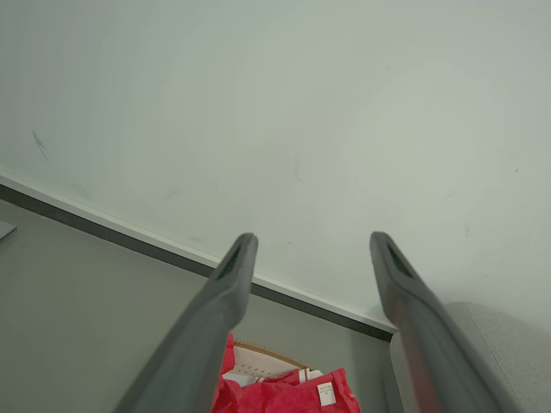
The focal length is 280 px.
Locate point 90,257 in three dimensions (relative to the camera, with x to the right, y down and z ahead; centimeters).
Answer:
(-40.2, 11.3, 64.1)

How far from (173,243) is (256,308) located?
0.862 feet

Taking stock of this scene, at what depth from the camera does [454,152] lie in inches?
20.65

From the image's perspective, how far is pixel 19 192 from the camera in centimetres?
63.8

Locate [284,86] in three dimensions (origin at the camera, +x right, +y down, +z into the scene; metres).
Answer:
(0.017, -0.210, 0.497)

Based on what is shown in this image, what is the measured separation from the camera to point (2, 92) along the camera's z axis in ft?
1.78

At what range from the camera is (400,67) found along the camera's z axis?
463 millimetres

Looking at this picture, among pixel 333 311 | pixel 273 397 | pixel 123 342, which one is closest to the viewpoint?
pixel 273 397

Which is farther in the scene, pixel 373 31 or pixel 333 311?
pixel 333 311

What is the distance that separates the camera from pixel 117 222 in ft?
2.17

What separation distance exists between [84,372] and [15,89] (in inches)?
20.28

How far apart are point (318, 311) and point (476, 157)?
55.3 cm

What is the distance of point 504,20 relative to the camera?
410 mm

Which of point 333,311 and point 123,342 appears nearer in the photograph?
point 123,342

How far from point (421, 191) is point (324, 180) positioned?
0.21 meters

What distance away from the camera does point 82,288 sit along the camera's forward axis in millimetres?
583

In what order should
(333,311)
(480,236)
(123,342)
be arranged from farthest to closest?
(333,311), (480,236), (123,342)

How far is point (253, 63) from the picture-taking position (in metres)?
0.48

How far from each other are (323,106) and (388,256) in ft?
1.53

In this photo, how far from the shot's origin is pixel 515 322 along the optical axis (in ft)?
1.75

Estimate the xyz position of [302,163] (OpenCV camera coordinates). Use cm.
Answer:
(5.5, -8.7, 56.4)

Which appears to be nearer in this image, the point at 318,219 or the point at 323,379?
the point at 323,379

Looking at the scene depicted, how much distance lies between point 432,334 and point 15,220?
81.4 centimetres
